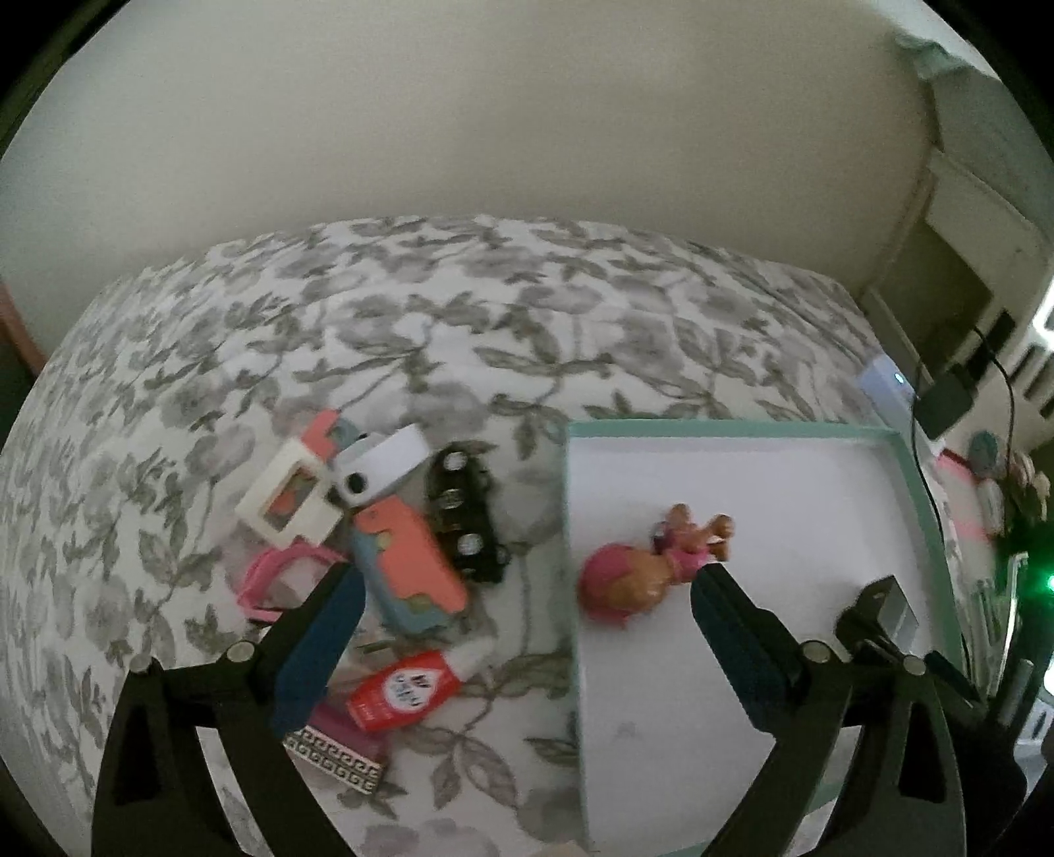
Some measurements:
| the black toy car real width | 29 millimetres |
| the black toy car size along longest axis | 70 millimetres |
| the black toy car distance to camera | 195 millimetres |
